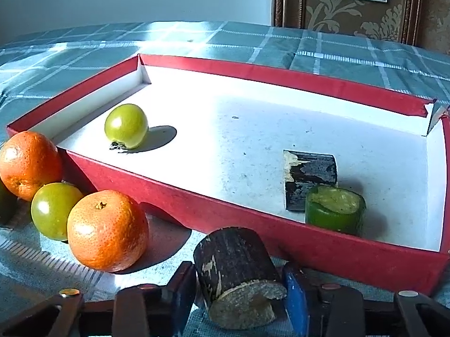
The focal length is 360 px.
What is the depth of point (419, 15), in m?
0.800
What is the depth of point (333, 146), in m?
0.272
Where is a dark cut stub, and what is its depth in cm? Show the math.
Position in the image: (311, 178)
Edge pixels: (284, 181), (336, 181)
Apparent span = 336 - 284 = 52 px
Physical span ≈ 2.9 cm
Distance from the camera = focal length · physical span / apparent span = 360 · 2.9 / 52 = 20.1 cm
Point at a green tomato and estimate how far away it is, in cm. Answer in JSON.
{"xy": [126, 126], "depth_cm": 24.8}
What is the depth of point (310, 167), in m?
0.194
